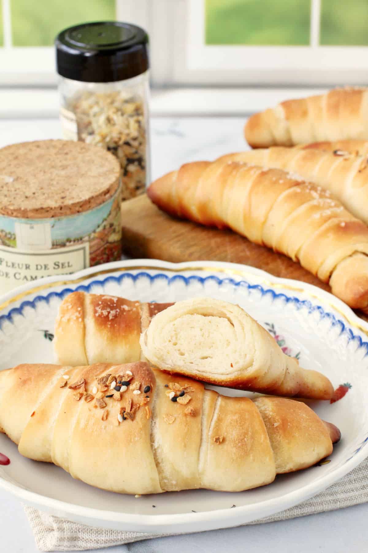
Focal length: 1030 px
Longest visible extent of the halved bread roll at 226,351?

about 8.4 cm

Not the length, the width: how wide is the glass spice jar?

about 5.2 cm

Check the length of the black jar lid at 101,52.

about 5.1 cm

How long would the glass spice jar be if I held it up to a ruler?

about 10.3 cm

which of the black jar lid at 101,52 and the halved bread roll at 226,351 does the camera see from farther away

the black jar lid

